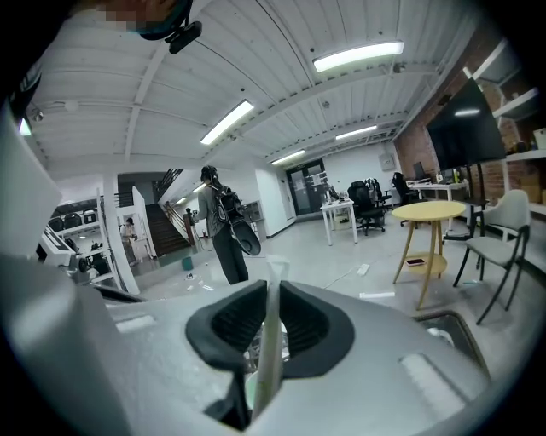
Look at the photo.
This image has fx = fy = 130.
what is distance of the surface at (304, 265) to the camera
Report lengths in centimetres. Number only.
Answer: 188.3
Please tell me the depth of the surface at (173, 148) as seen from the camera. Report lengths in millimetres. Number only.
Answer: 2365
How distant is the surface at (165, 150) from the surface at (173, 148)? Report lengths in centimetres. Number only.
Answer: 19.2
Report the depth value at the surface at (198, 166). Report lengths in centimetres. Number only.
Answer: 325.5
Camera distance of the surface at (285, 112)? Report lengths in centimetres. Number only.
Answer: 232.0
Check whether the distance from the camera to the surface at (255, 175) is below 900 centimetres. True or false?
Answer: True
